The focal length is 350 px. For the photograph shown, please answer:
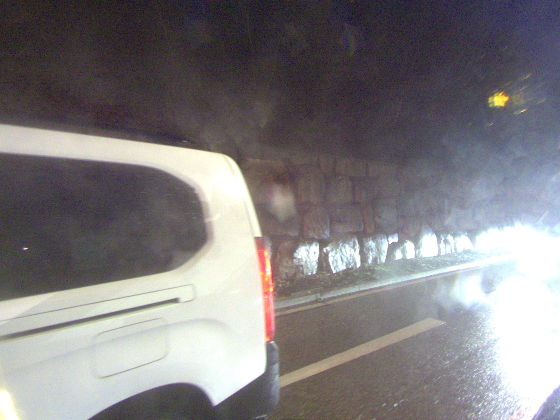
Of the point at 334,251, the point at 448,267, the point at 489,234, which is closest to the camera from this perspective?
the point at 334,251

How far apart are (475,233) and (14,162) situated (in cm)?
1297

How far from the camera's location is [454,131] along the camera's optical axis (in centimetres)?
2005

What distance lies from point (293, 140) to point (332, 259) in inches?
217

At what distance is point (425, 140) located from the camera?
2101 centimetres

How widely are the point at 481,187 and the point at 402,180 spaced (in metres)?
4.94

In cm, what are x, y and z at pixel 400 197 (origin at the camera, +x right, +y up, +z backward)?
(325, 32, -916)

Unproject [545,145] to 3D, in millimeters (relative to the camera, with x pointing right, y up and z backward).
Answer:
(19415, 4515, -24377)

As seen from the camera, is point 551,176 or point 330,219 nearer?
point 330,219

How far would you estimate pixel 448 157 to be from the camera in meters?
20.1

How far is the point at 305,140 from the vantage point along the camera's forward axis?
12160mm

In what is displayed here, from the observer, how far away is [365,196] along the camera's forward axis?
8.33 m

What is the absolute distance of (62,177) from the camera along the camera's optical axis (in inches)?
53.5

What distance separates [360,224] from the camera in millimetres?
8049

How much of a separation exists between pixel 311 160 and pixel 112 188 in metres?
6.14

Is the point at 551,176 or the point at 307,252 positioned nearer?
the point at 307,252

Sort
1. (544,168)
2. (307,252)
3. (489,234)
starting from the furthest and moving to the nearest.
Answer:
(544,168)
(489,234)
(307,252)

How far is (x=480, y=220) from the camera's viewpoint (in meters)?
11.8

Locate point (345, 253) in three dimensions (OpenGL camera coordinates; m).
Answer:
(1.46, -0.94, -7.61)

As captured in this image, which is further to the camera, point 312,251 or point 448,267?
point 448,267

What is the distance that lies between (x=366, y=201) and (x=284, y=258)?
9.73 feet

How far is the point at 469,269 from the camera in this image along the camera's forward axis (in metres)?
8.35

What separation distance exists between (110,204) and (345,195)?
682 centimetres
